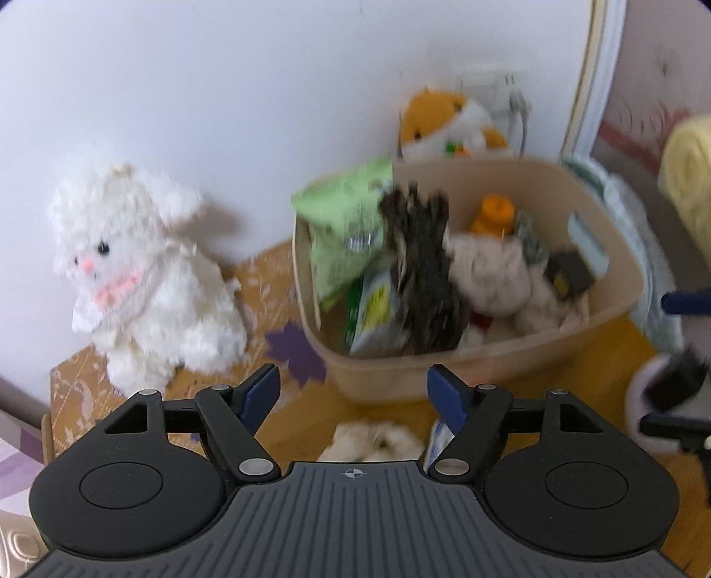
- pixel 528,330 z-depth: 11 inches
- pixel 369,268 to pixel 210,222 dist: 8 inches
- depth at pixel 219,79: 9 inches
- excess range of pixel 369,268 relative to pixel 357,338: 2 inches
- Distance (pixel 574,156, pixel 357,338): 20 inches
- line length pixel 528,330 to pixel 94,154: 17 inches
